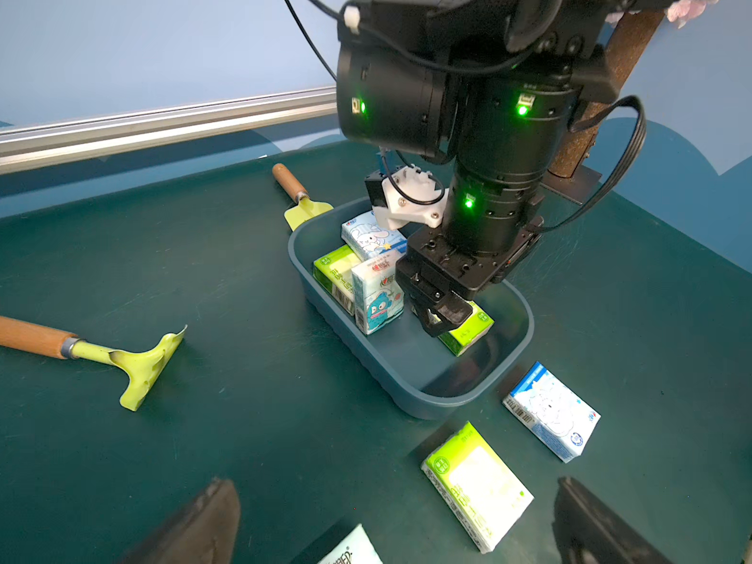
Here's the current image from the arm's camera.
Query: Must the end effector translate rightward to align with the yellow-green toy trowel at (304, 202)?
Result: no
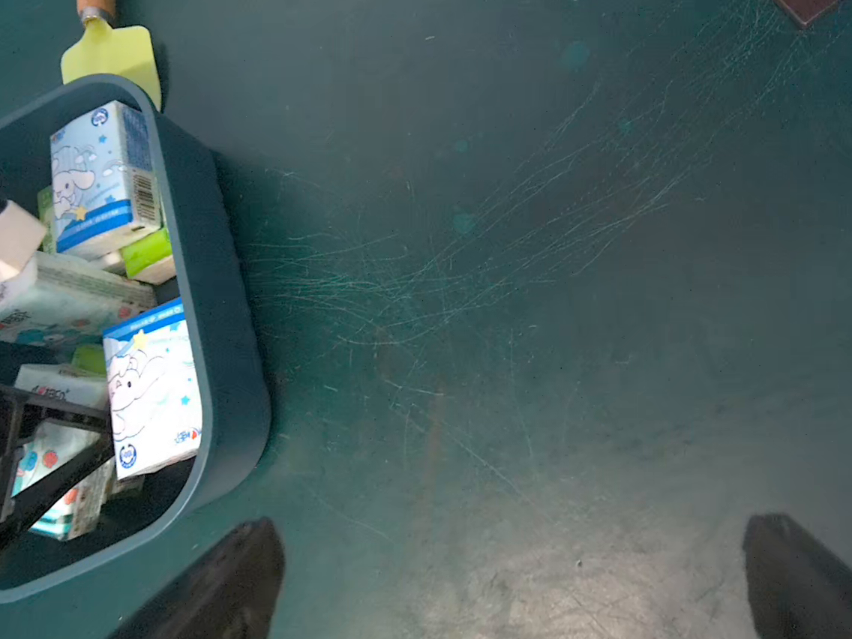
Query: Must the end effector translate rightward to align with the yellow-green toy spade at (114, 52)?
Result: no
